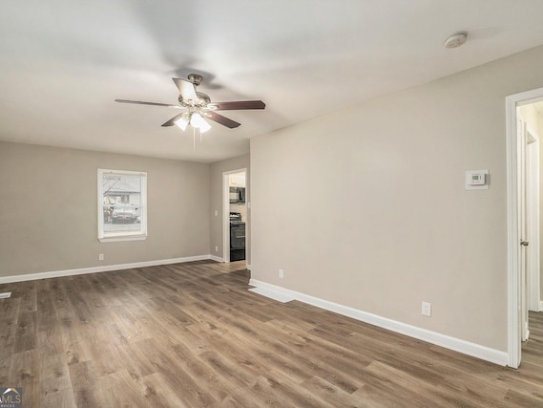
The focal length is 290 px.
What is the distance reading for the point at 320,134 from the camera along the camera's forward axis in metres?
3.72

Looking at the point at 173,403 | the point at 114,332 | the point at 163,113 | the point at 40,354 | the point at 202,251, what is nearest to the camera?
the point at 173,403

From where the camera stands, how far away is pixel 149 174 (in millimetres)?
6484

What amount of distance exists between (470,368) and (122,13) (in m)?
3.53

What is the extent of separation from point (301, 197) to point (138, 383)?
8.98 ft

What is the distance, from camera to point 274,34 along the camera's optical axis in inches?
78.5

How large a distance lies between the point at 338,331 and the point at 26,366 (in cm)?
278

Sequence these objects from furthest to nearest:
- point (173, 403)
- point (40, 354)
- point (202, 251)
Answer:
1. point (202, 251)
2. point (40, 354)
3. point (173, 403)

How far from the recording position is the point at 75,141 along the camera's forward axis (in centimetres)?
500

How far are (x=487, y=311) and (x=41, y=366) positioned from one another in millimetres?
3688

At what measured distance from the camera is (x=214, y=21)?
1837 mm

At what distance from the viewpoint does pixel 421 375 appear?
87.1 inches

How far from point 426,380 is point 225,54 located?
2877 mm

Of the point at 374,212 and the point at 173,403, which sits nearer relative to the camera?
the point at 173,403

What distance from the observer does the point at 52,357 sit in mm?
2444

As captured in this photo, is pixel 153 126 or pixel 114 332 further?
pixel 153 126

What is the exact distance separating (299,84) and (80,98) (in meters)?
2.32

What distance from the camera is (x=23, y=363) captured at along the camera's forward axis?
7.70 ft

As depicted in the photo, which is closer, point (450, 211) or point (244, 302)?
point (450, 211)

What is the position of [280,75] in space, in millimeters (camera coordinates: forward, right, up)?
(2602, 76, 1156)

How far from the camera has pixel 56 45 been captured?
2051mm

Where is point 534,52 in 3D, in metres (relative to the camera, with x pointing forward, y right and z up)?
(2.22, 1.99, 1.15)

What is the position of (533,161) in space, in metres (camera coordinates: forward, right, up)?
(3.51, 3.15, 0.52)
